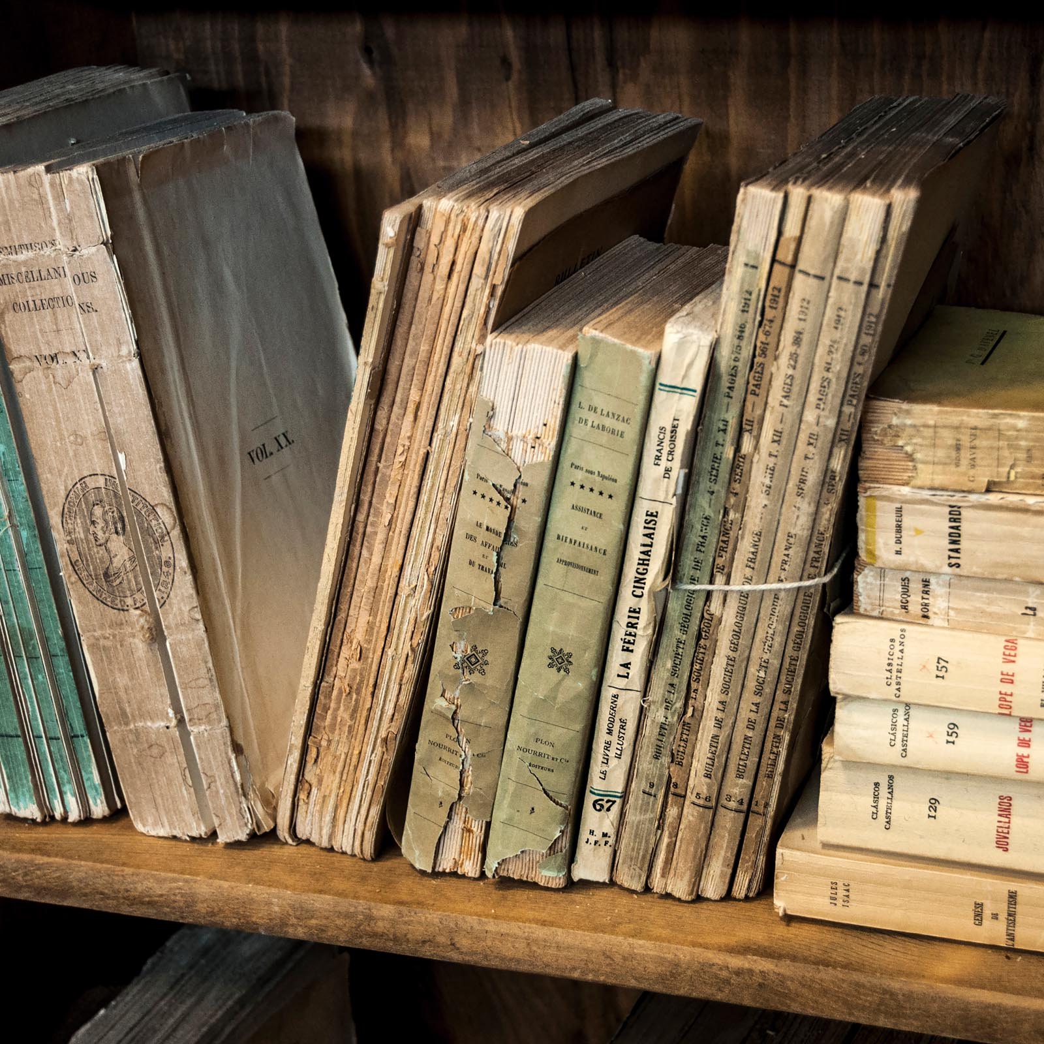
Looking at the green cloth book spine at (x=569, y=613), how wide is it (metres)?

~0.028 metres.

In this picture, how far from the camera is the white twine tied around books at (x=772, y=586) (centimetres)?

~60.0 centimetres.

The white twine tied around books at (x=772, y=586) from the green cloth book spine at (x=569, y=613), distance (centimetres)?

~7.5 centimetres.

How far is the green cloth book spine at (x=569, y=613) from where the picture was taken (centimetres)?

~61.7 centimetres.

